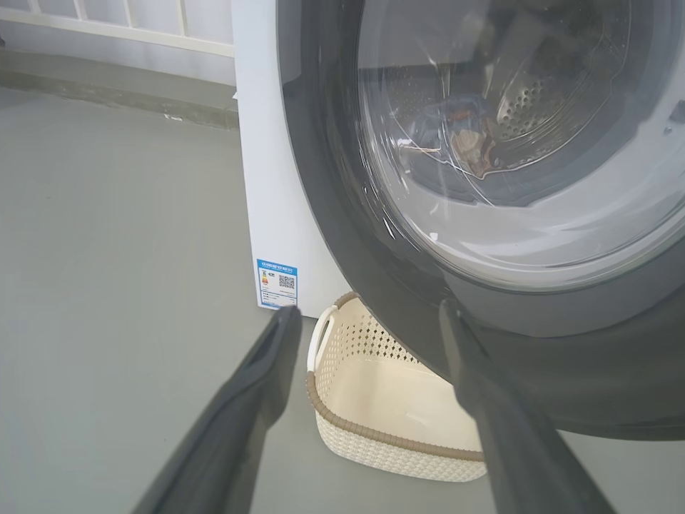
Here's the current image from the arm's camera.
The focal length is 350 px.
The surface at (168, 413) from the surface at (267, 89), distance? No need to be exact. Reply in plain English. Somewhere around 44cm.
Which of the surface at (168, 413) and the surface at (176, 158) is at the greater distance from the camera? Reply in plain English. I'd go with the surface at (176, 158).
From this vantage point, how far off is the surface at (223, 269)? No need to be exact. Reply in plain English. I'd say 72cm.
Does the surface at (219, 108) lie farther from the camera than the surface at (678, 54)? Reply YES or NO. YES.
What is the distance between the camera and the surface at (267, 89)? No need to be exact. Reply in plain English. The depth is 40cm.
